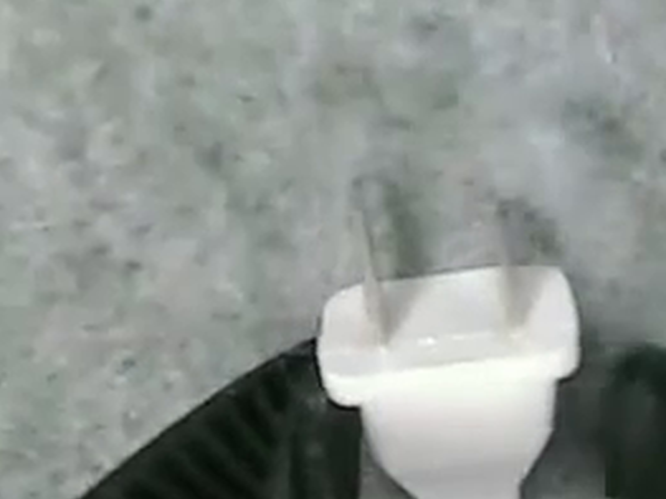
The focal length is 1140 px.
> depth of the two-prong plug at (449,366)
Use a full sentence.
Seen from the camera, the two-prong plug at (449,366) lies at a depth of 11 cm.
> distance camera the spot at (652,282)
Use a full sentence.
Seen from the camera, the spot at (652,282) lies at a depth of 12 cm.
> Quick one: depth of the spot at (368,69)? Use a full sentence.
The spot at (368,69) has a depth from the camera of 11 cm.
> Depth to the spot at (188,391), please. Use a full sentence.
The depth of the spot at (188,391) is 12 cm.
> Quick one: depth of the spot at (269,191)? Use a full sentence.
The depth at the spot at (269,191) is 11 cm.
> How far do you reckon the two-prong plug at (449,366) is from the spot at (652,282)? Use a full sentence.
As the crow flies, the two-prong plug at (449,366) to the spot at (652,282) is 3 cm.
> Report the depth value at the spot at (533,201). Use a full sentence.
Looking through the camera, the spot at (533,201) is about 11 cm away.
> distance camera the spot at (353,269)
Use a full sentence.
The spot at (353,269) has a depth from the camera of 12 cm.
